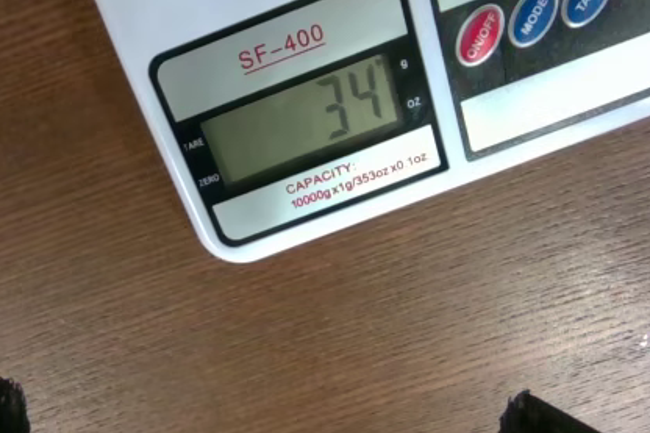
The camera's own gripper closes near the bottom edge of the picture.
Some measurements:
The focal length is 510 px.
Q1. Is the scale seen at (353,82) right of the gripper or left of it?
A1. right

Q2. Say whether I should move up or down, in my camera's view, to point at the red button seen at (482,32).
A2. up

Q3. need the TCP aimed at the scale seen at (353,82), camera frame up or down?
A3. up

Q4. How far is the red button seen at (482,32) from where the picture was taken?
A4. 13.3 cm

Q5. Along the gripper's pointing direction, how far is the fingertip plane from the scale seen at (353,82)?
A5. 7.0 cm

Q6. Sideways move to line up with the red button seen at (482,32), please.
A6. 5.6 cm to the right

